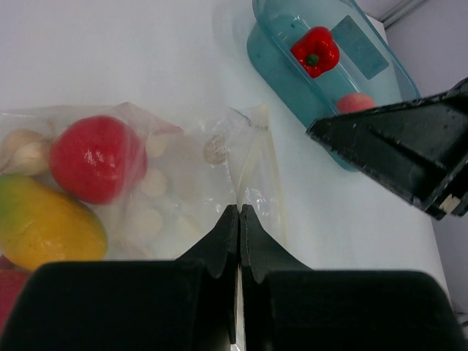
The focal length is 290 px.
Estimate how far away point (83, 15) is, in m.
0.34
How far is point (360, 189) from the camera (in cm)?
51.4
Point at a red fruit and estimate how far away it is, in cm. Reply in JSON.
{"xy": [95, 157], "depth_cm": 24.8}
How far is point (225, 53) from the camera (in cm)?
43.6
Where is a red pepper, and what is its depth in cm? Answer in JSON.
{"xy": [316, 49], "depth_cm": 45.6}
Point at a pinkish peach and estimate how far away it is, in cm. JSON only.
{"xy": [355, 102], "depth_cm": 46.4}
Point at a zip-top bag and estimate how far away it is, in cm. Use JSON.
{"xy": [183, 183], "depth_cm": 34.4}
